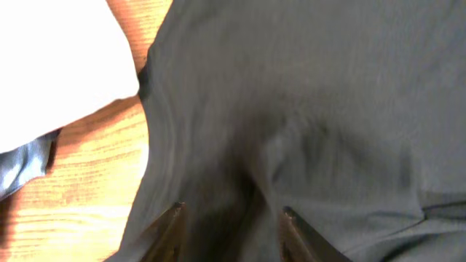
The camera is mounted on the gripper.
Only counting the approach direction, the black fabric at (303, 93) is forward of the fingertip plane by 0.128 m.
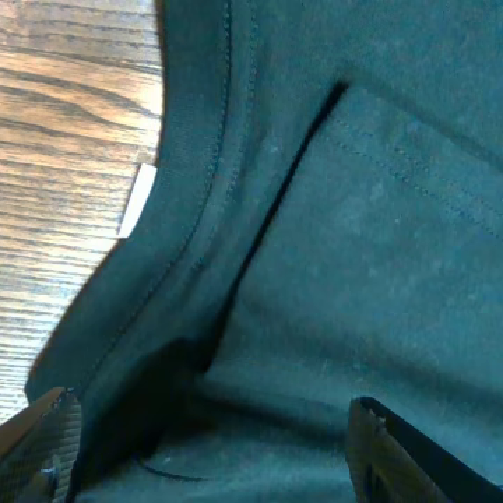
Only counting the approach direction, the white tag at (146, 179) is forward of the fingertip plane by 0.076 m.
